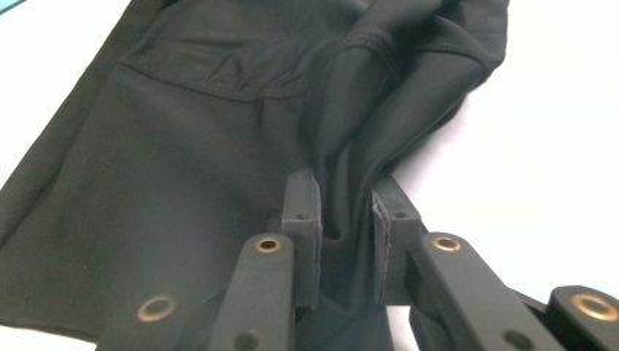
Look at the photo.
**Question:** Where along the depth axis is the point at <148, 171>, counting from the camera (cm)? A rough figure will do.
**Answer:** 16 cm

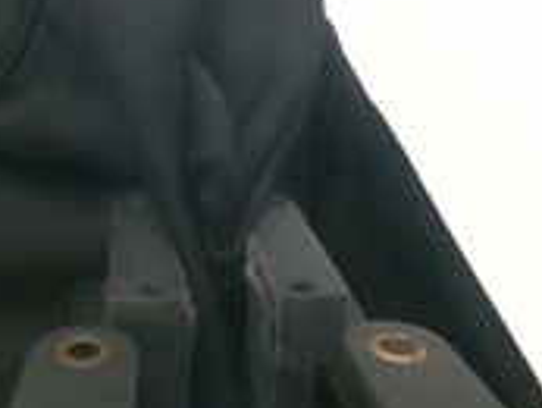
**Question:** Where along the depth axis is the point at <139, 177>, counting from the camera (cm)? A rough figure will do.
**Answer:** 12 cm

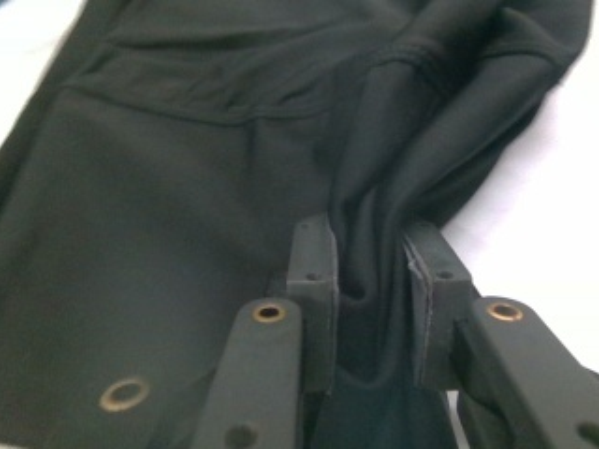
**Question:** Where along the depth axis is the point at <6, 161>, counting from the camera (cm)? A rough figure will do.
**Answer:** 20 cm

